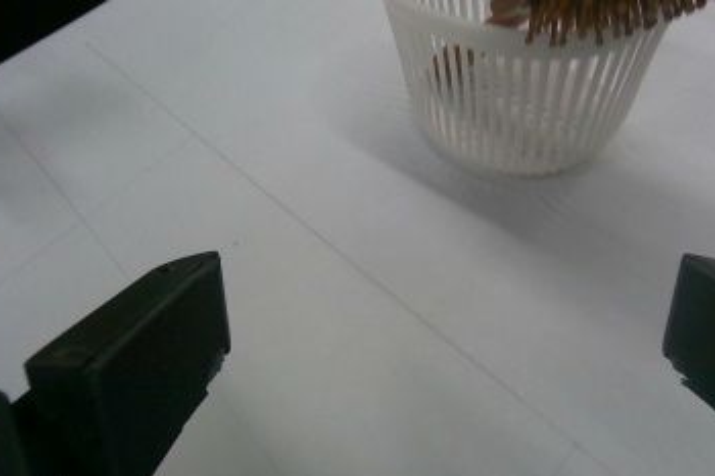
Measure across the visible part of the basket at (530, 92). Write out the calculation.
Physical size ~ 11.2 cm
Opposite edges: (406, 75), (629, 104)
Size in the image = sqrt((629 - 406)**2 + (104 - 75)**2) = 225 px
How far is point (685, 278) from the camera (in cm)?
8.5
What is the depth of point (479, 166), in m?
0.257
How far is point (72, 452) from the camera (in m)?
0.058
